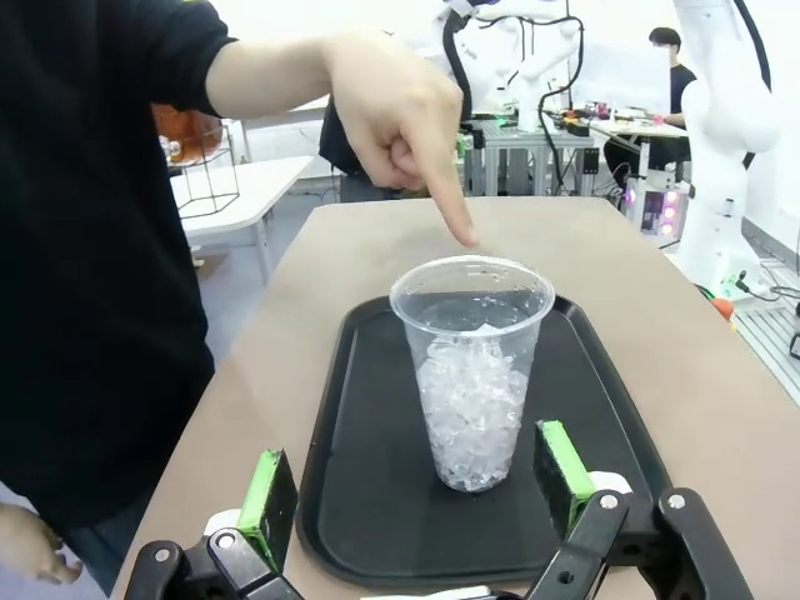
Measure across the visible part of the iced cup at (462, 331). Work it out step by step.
Real span ~ 13.6 cm
Opposite edges: (432, 453), (481, 256)
Apparent span = sqrt((481 - 432)**2 + (453 - 256)**2) = 203 px
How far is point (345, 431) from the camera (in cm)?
36.9
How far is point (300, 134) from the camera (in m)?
3.560
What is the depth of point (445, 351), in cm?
23.5
